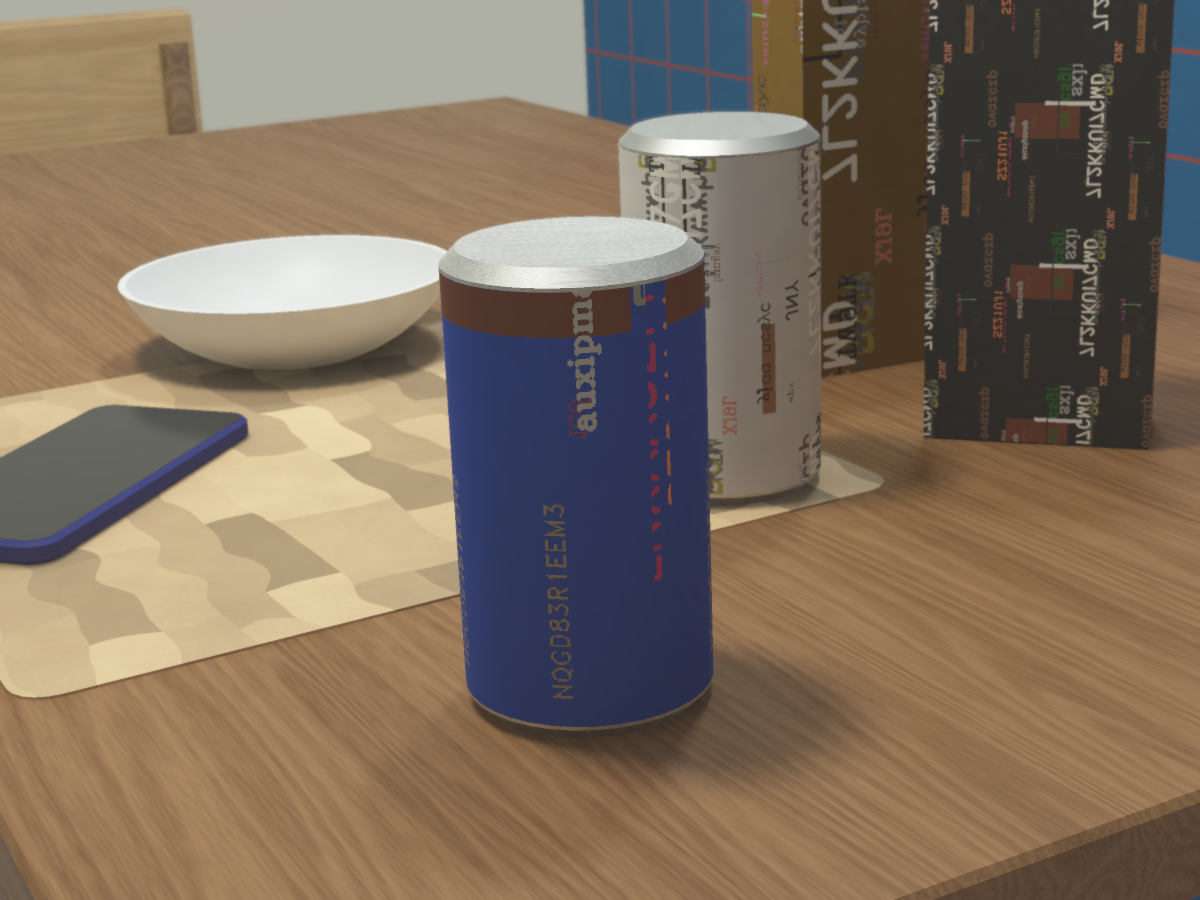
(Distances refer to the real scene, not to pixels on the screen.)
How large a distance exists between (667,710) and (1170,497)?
0.23 m

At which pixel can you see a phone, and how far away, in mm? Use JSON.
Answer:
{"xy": [101, 473], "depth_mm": 677}

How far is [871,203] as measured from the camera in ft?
2.53

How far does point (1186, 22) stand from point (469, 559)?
69.3 cm

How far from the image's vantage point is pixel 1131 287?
0.67 m

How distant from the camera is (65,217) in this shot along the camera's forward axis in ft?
3.83

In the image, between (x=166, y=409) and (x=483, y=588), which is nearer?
(x=483, y=588)

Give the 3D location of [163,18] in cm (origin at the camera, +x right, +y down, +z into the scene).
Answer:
(-41.8, -41.4, 185.5)

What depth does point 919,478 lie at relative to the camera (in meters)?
0.67

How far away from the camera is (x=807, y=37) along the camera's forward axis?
2.424ft

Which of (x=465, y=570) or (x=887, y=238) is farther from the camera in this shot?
(x=887, y=238)

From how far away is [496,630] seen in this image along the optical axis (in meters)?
0.49

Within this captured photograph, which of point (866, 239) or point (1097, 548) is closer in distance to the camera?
point (1097, 548)

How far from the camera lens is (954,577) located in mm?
581

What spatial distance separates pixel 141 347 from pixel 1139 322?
0.44 meters

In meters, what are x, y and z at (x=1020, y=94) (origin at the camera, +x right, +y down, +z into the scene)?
(0.143, -0.121, 0.658)

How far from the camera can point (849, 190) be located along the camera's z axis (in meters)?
0.77

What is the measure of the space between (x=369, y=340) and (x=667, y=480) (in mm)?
361
